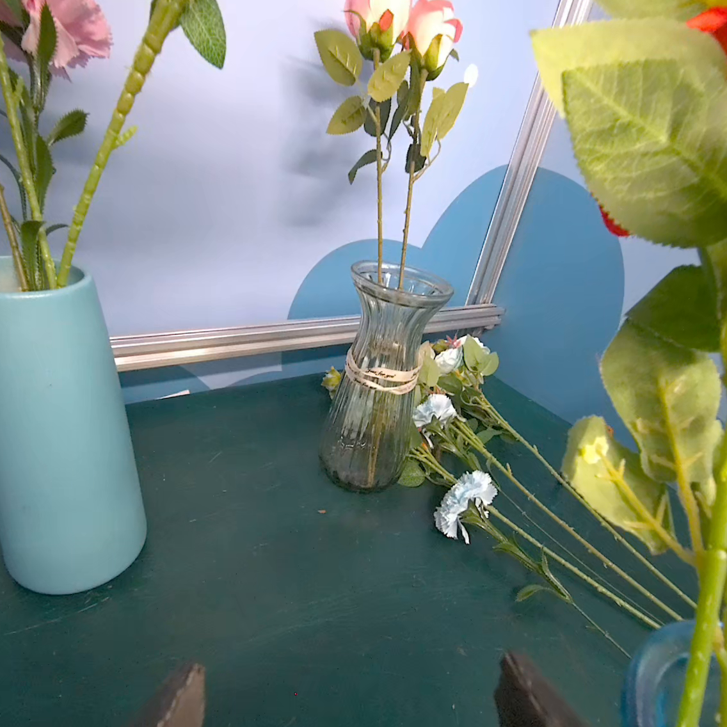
In the end effector frame, the vertical misalignment between the approach axis and the vase near x=36, y=363 is 0.4 cm up.
The green stem near x=156, y=38 lies roughly 22.4 cm from the fingertips.
For alignment with the vase near x=36, y=363, the direction of travel is left.
